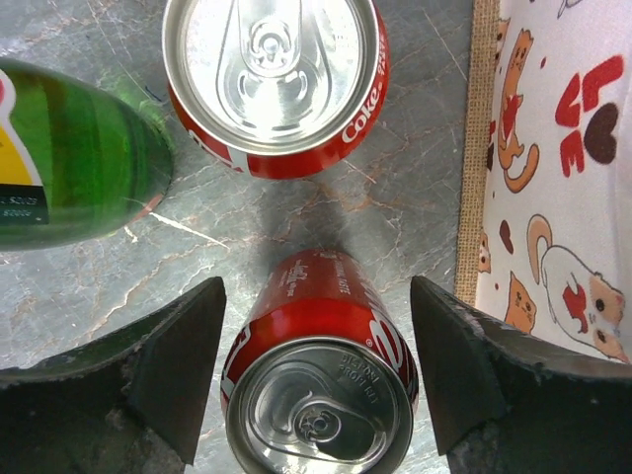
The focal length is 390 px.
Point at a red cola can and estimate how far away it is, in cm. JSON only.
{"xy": [321, 380], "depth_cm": 10.8}
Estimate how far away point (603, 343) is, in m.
0.11
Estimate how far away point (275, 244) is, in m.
0.22
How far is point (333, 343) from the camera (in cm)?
10.6
